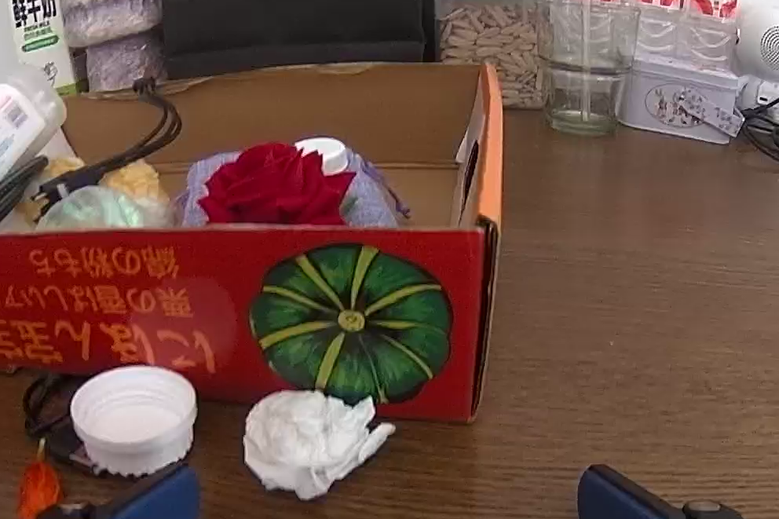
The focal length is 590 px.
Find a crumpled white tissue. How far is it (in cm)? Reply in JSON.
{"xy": [312, 443], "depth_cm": 15.8}
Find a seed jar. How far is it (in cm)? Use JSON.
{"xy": [492, 31], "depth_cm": 44.9}
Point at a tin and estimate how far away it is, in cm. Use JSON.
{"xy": [681, 97], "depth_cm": 42.1}
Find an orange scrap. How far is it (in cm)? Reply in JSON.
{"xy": [38, 487], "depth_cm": 15.0}
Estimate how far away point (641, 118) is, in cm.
44.5
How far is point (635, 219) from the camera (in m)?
0.306
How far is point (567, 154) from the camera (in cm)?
39.4
